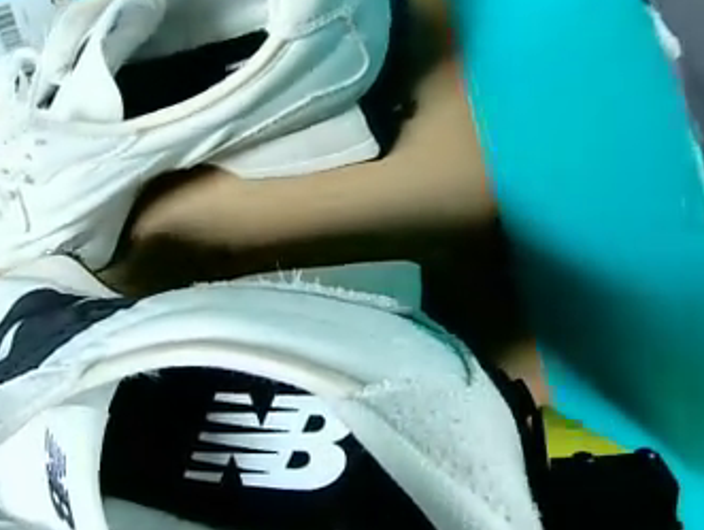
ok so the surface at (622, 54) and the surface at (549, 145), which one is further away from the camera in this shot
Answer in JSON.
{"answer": "surface at (549, 145)"}
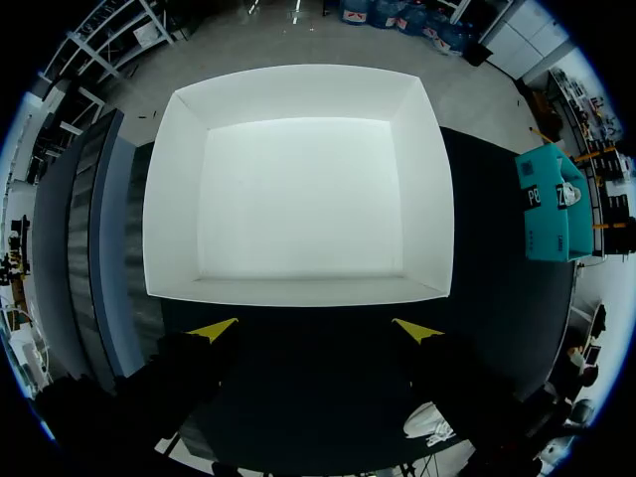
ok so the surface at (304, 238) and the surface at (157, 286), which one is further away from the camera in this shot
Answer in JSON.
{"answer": "surface at (304, 238)"}
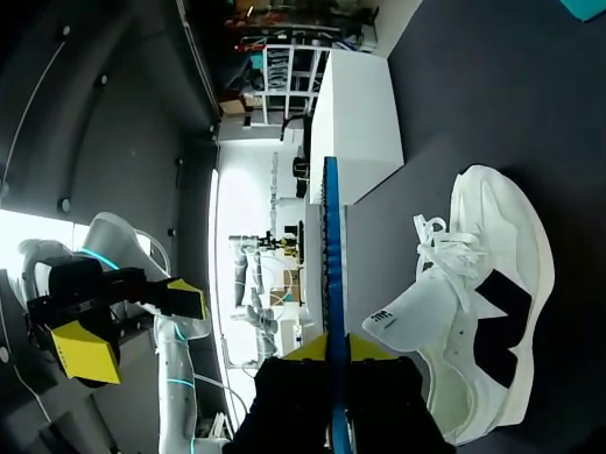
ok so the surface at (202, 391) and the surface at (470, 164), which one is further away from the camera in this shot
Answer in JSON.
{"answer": "surface at (202, 391)"}
